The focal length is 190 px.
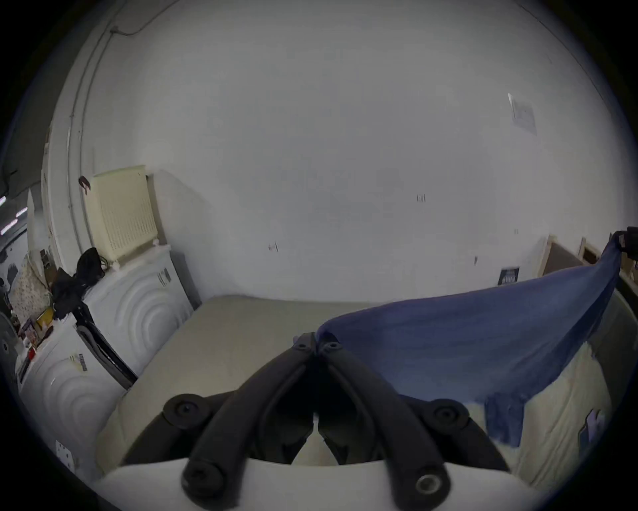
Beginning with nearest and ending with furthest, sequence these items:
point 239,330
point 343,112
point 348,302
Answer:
point 343,112 → point 239,330 → point 348,302

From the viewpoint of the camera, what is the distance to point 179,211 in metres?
0.847

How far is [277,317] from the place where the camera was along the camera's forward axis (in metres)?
0.795

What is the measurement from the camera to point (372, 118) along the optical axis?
565 millimetres

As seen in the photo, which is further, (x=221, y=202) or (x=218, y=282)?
(x=218, y=282)

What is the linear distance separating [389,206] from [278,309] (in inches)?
26.25

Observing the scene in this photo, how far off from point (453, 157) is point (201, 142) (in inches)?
43.85

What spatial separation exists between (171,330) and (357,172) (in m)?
1.193

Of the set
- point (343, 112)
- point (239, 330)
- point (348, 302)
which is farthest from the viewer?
point (348, 302)

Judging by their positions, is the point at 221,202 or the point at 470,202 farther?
the point at 221,202

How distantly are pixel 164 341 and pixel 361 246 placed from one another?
1.100m

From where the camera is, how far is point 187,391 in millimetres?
417

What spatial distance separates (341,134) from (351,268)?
555 mm

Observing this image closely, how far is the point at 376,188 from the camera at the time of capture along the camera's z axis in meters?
0.671

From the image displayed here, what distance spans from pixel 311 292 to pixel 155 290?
810 millimetres

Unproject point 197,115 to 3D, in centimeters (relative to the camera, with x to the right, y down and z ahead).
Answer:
(-59.3, -68.8, 62.1)

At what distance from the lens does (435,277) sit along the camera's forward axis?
0.772 metres

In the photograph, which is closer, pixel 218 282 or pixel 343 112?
pixel 343 112

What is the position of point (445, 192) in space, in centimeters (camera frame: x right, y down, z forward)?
(50.7, -25.8, 62.4)

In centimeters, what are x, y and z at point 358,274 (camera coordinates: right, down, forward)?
(17.6, 8.1, 82.7)

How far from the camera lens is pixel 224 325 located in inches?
28.97

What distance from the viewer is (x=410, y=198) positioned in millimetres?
663

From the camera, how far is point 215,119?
62.9 cm
